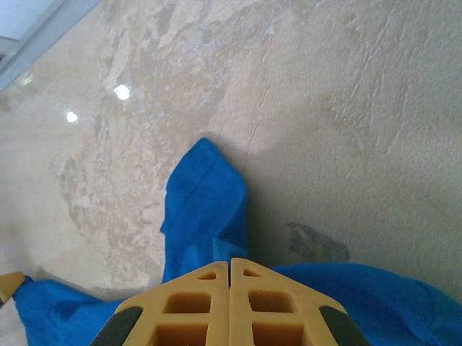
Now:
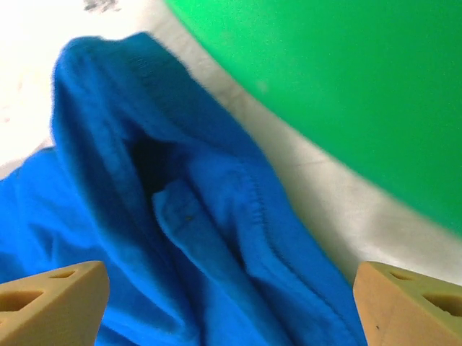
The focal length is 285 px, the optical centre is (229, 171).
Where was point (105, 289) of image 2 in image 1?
on the gripper
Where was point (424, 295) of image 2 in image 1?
on the gripper
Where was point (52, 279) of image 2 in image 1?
on the gripper
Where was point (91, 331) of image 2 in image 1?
on the gripper
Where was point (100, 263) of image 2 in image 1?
on the gripper
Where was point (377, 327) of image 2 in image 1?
on the gripper
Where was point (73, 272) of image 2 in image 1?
on the gripper
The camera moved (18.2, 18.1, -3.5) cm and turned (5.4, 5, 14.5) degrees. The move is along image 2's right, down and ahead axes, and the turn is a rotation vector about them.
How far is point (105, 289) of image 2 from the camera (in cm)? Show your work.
In image 1: it moves with the camera, so can't triangulate
Depth ≈ 9.4 cm
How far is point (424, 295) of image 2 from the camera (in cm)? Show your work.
In image 1: it moves with the camera, so can't triangulate
Depth ≈ 7.0 cm
